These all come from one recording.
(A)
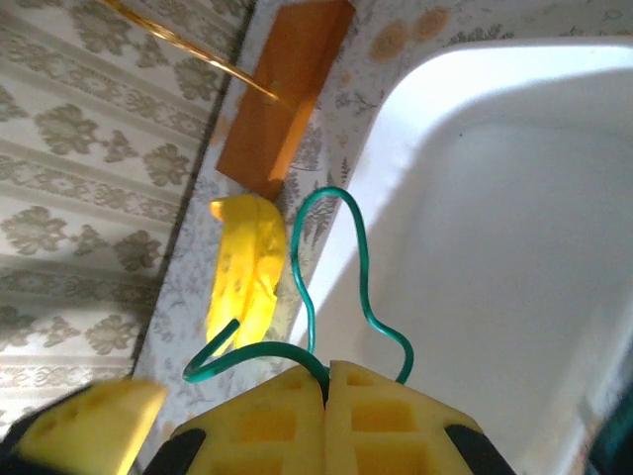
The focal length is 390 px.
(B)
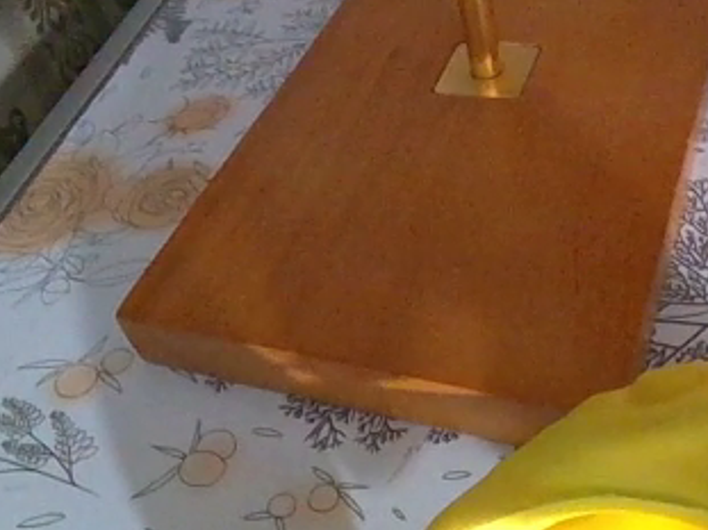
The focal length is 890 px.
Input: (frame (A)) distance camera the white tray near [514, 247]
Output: 230 mm
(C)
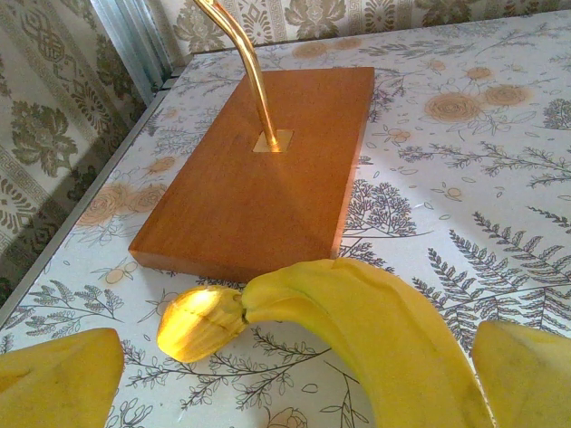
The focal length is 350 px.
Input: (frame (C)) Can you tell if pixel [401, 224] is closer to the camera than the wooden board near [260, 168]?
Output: Yes
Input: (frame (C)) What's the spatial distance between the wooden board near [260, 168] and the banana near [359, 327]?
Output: 147 mm
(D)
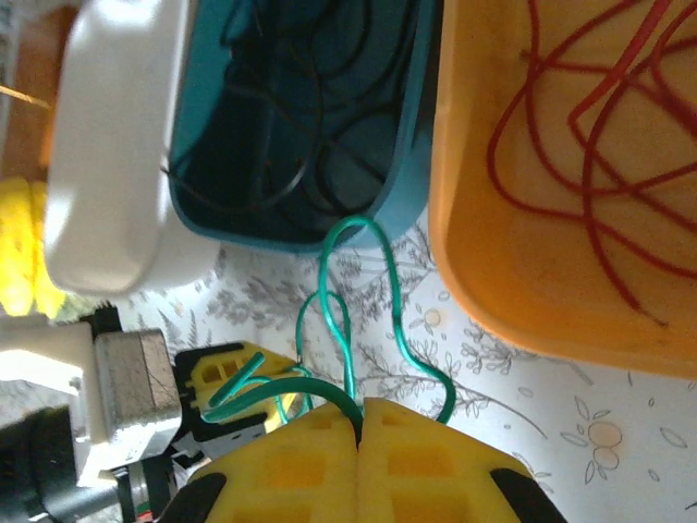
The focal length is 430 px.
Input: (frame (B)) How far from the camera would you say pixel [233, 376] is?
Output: 211 mm
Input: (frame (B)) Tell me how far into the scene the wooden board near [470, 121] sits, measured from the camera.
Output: 235 mm
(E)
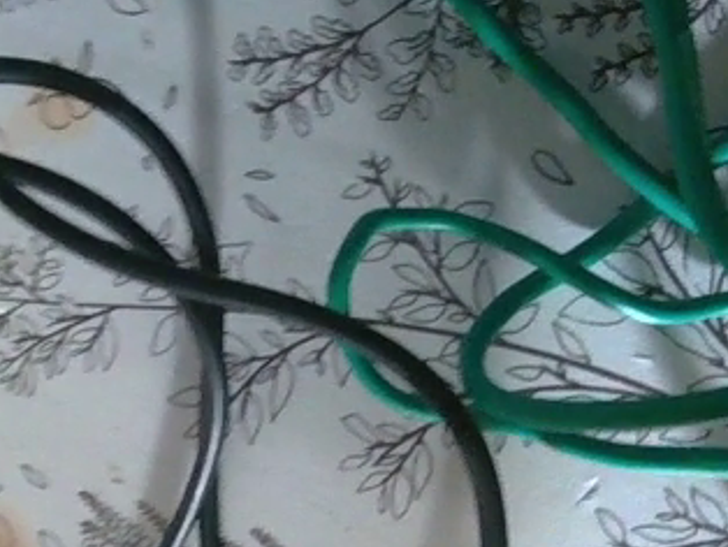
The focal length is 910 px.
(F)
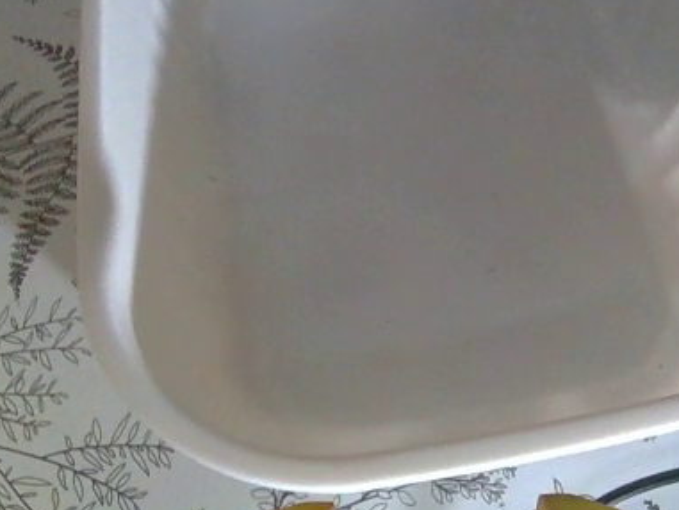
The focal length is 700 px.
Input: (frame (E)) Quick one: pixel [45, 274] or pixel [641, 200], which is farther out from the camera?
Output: Pixel [45, 274]
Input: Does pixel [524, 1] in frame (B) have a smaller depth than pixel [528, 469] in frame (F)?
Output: No
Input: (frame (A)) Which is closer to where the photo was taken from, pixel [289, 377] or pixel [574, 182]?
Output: Pixel [289, 377]
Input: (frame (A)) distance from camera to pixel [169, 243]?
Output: 630 mm
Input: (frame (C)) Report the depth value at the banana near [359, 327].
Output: 109 mm
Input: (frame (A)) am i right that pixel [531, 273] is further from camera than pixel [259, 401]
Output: Yes
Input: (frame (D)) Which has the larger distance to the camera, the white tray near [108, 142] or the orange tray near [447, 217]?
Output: The white tray
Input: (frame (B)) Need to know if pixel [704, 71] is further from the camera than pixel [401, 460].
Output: Yes
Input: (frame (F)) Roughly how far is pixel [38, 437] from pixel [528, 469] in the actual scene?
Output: 128 mm
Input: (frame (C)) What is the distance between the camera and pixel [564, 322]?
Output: 153 mm
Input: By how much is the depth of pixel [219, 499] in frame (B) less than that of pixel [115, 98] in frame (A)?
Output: 335 mm
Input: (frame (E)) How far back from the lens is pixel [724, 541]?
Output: 114 mm
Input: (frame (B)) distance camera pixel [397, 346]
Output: 188 mm
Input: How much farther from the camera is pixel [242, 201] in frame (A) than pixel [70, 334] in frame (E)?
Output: 237 mm
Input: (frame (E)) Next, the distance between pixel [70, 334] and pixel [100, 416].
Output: 13 mm
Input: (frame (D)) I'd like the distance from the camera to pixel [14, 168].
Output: 516 mm
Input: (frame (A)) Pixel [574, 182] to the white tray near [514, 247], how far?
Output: 48 mm
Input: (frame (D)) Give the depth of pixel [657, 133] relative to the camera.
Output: 182 mm
